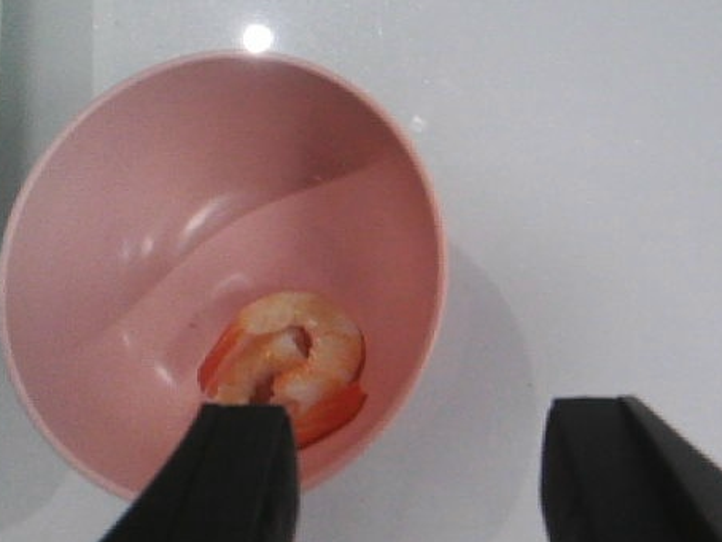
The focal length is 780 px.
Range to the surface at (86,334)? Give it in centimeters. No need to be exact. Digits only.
27

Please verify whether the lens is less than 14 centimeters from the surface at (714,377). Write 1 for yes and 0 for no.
0

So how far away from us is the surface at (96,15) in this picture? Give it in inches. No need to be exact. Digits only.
13

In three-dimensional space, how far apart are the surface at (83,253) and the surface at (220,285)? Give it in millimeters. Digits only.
46

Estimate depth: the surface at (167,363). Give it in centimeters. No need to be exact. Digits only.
28

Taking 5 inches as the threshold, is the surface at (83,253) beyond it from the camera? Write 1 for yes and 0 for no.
1

